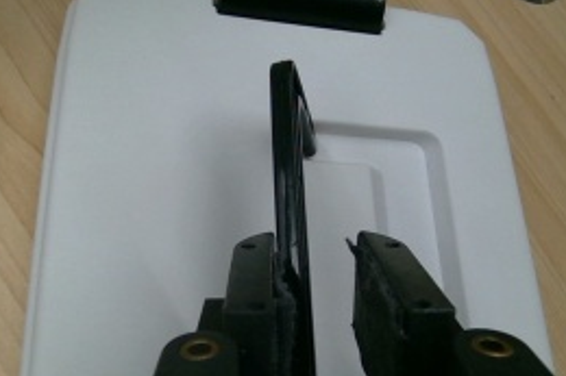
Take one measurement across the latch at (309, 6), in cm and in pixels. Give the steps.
Actual span ≈ 6.6 cm
Edges: (216, 6), (384, 6)
Span in pixels = 384 - 216 = 168 px
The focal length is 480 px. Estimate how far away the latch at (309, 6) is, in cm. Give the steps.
Distance from the camera = focal length * actual span / span in pixels = 480 * 6.6 / 168 = 18.9 cm
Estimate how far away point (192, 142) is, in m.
0.163
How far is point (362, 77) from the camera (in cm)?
18.6
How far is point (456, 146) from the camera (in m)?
0.187
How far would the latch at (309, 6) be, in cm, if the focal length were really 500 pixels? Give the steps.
Distance from the camera = focal length * actual span / span in pixels = 500 * 6.6 / 168 = 19.6 cm
